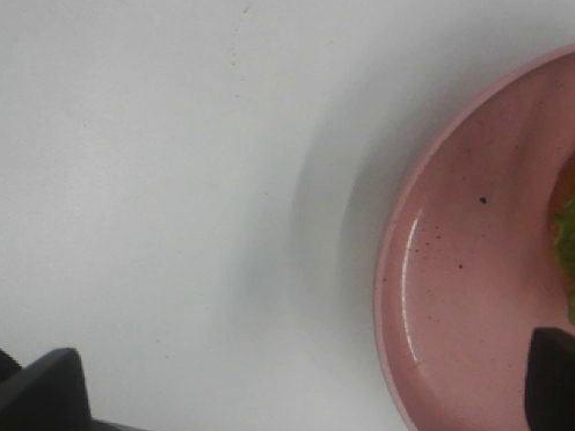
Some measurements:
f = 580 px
Input: The round pink plate @ (471,319) sideways from the fingers: how far in centimeters? Just the number. Use signs: + is right.
Output: 7.9
Input: would 20 centimetres of forward travel leave the gripper short of the round pink plate @ (471,319)
(Y/N)
Output: N.
